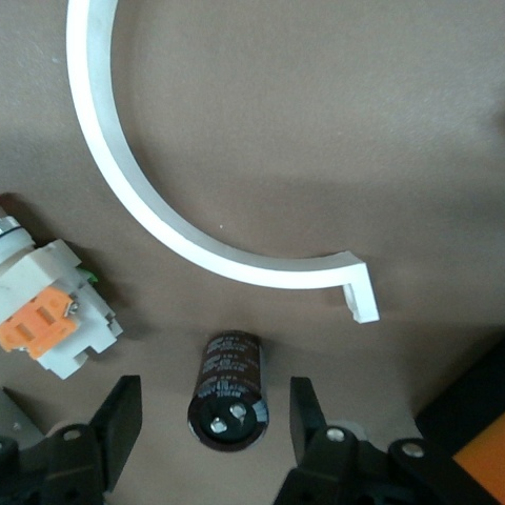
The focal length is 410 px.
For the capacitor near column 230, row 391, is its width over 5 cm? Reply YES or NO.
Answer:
NO.
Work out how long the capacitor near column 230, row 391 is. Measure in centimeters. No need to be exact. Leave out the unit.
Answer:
5
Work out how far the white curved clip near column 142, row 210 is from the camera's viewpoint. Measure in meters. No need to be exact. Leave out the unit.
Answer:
0.15
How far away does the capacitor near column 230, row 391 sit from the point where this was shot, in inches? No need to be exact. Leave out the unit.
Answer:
6
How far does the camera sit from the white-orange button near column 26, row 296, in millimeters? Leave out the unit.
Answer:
154
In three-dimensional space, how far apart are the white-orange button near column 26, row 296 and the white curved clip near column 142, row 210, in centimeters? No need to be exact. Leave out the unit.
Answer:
6
